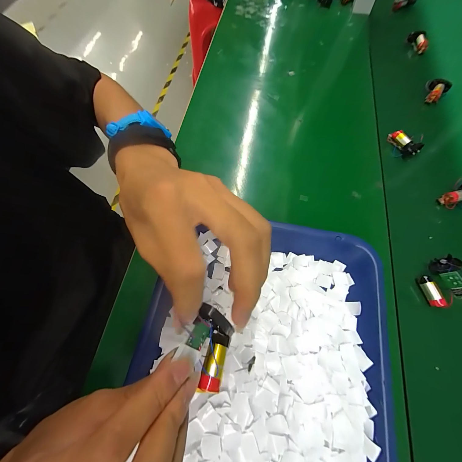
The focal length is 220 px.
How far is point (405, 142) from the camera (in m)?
0.352
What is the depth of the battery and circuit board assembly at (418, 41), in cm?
47.0
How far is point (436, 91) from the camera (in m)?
0.397
